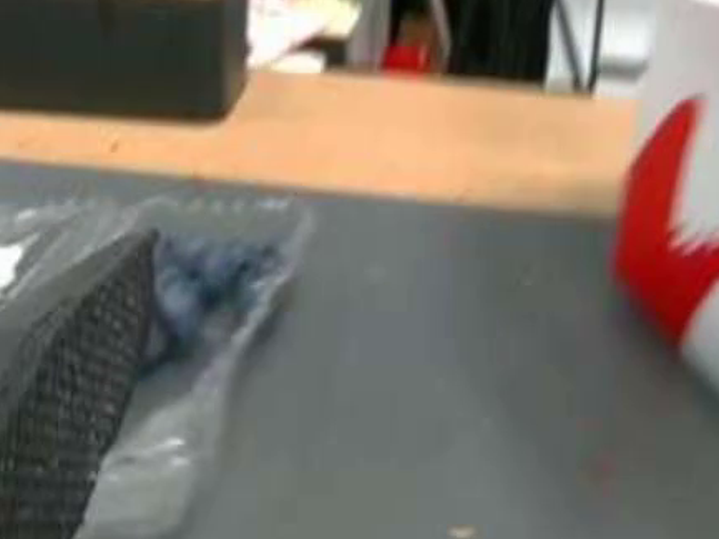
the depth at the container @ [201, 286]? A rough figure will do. around 16 inches
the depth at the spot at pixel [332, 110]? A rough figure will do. around 27 inches
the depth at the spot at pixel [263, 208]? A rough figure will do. around 21 inches
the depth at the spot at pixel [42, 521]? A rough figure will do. around 4 inches
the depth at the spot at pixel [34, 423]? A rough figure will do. around 3 inches
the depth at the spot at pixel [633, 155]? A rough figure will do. around 16 inches
